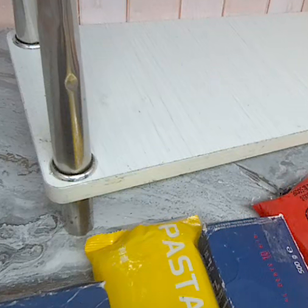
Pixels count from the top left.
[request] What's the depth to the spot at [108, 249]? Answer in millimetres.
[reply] About 310 mm
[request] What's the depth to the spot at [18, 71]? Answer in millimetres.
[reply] About 377 mm
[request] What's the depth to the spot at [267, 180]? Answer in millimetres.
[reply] About 394 mm
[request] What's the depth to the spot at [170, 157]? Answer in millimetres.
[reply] About 316 mm
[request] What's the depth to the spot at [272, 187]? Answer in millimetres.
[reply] About 388 mm
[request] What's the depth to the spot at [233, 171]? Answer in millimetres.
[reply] About 401 mm
